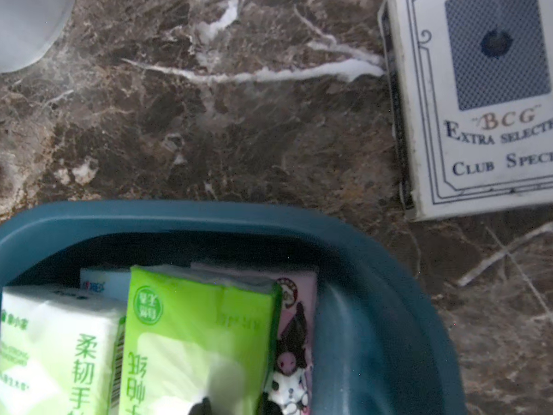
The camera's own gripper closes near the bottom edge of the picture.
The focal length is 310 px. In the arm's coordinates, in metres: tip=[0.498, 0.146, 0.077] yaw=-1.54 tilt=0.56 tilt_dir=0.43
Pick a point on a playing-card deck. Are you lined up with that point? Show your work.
Playing-card deck: pixel (501, 91)
Where the gripper would land: (232, 413)
Offset right in the picture ≈ 0.092 m
Offset up in the picture ≈ 0.101 m
Picture right, in the arm's axes = (cos(yaw), sin(yaw)) = (cos(-1.54), sin(-1.54)) = (0.031, -1.000)
Picture up, in the arm's axes = (-sin(yaw), cos(yaw)) = (1.000, 0.031)
Move = offset right * picture right + offset up * picture up = 0.092 * (0.031, -1.000) + 0.101 * (1.000, 0.031) = (0.104, -0.089) m
New position = tip + move = (0.498, 0.146) + (0.104, -0.089) = (0.602, 0.057) m
Length of the move = sqrt(0.104^2 + (-0.089)^2) = 0.137 m
Lined up (within 0.02 m)? 0.137 >= 0.02, so no
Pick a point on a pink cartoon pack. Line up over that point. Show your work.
Pink cartoon pack: pixel (296, 336)
Where the gripper would land: (232, 413)
Offset right in the picture ≈ 0.019 m
Offset up in the picture ≈ 0.018 m
Picture right, in the arm's axes = (cos(yaw), sin(yaw)) = (cos(-1.54), sin(-1.54)) = (0.031, -1.000)
Picture up, in the arm's axes = (-sin(yaw), cos(yaw)) = (1.000, 0.031)
Move = offset right * picture right + offset up * picture up = 0.019 * (0.031, -1.000) + 0.018 * (1.000, 0.031) = (0.019, -0.018) m
New position = tip + move = (0.498, 0.146) + (0.019, -0.018) = (0.517, 0.128) m
Length of the move = sqrt(0.019^2 + (-0.018)^2) = 0.026 m
Already lined up (within 0.02 m)? 0.026 >= 0.02, so no
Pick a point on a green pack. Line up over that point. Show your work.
Green pack: pixel (194, 336)
Where the gripper would land: (232, 413)
Offset right in the picture ≈ -0.011 m
Offset up in the picture ≈ 0.021 m
Picture right, in the arm's axes = (cos(yaw), sin(yaw)) = (cos(-1.54), sin(-1.54)) = (0.031, -1.000)
Picture up, in the arm's axes = (-sin(yaw), cos(yaw)) = (1.000, 0.031)
Move = offset right * picture right + offset up * picture up = -0.011 * (0.031, -1.000) + 0.021 * (1.000, 0.031) = (0.021, 0.012) m
New position = tip + move = (0.498, 0.146) + (0.021, 0.012) = (0.519, 0.158) m
Length of the move = sqrt(0.021^2 + 0.012^2) = 0.024 m
Already lined up (within 0.02 m)? 0.024 >= 0.02, so no
